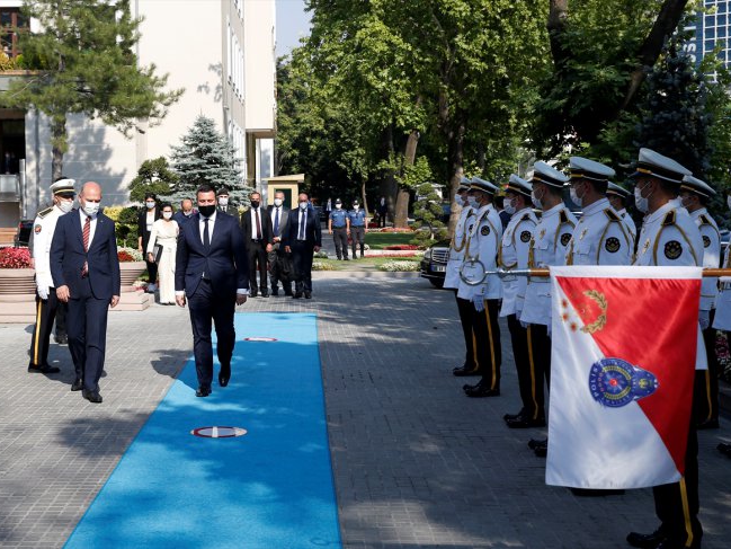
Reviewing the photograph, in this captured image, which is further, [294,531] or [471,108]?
[471,108]

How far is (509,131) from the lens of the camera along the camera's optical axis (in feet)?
141

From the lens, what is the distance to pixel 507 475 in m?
7.37

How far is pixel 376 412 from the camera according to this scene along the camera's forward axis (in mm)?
9695

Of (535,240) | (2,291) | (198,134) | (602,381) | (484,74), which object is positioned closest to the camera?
(602,381)

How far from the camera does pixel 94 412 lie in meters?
9.71

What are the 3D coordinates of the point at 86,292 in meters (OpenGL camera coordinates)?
(-2.73, -0.18, -10.30)

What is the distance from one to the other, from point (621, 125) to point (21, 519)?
44.8 feet

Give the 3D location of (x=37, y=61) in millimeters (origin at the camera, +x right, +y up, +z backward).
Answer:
(-10944, 7108, -35233)

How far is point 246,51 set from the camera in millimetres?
54615

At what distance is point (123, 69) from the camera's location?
33.0 m

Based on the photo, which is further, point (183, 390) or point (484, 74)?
point (484, 74)

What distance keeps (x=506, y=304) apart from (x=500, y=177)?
50398 millimetres

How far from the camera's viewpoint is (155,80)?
33.8 meters

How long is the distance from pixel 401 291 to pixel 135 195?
35.9 ft

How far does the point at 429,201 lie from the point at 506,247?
31.7 metres

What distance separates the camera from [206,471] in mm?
7514

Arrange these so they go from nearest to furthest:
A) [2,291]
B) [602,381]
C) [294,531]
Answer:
[602,381] < [294,531] < [2,291]

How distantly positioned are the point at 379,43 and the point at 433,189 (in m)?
6.45

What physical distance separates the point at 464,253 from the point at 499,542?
498 cm

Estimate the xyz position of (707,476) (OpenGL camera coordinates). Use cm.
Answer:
(239, -141, -738)

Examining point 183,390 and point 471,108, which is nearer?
point 183,390

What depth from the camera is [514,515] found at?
6.40 m
